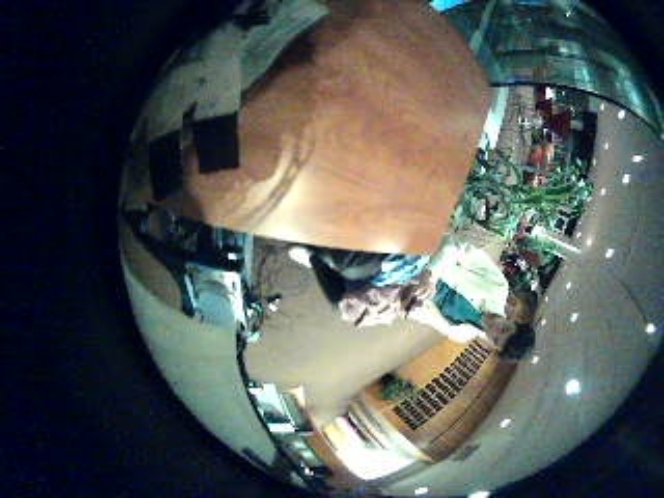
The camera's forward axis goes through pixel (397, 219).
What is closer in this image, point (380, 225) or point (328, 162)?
point (328, 162)

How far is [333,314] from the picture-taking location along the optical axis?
1.270 meters

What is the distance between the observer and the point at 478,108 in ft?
1.197

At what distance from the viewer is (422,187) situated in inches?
13.25

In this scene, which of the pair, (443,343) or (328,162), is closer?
(328,162)

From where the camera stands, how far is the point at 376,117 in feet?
0.725

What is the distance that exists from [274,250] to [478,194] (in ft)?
4.321

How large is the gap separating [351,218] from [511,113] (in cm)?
364.9

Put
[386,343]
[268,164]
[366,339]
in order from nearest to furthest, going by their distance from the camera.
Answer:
[268,164] → [366,339] → [386,343]

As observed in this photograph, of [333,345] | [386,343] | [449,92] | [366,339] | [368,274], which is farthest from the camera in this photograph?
[386,343]

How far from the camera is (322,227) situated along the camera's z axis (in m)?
0.233

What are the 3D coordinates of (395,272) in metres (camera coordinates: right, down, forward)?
(-0.012, 0.197, 0.555)

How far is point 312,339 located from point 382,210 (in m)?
1.748

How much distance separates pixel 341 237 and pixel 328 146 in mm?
149

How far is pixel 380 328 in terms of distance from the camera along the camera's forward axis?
183.6 cm

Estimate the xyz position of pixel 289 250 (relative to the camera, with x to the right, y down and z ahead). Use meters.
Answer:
(-0.679, 0.192, 0.837)

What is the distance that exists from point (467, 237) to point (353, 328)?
7.355 ft

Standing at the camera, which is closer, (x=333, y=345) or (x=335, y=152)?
(x=335, y=152)

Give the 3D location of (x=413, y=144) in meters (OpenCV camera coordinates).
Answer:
(0.030, -0.145, 0.283)

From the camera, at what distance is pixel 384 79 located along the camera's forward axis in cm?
20.1

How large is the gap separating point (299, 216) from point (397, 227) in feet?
0.631

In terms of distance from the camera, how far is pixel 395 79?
210 mm

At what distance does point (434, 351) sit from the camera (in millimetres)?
3488
